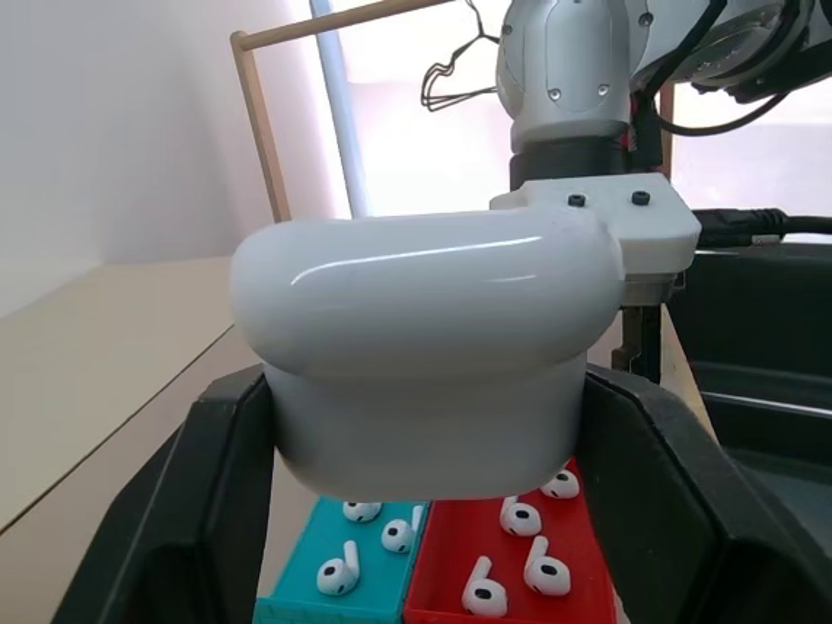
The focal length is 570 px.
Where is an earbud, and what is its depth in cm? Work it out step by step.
Position in the image: (545, 572)
Endpoints: (526, 566), (566, 566)
Apparent size = 566 − 526 = 40 px
Physical size ≈ 1.5 cm
Depth = focal length × physical size ÷ apparent size = 570 × 1.5 ÷ 40 = 21.4 cm
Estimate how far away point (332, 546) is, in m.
0.272
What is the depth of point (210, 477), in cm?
6.8
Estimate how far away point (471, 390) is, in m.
0.086
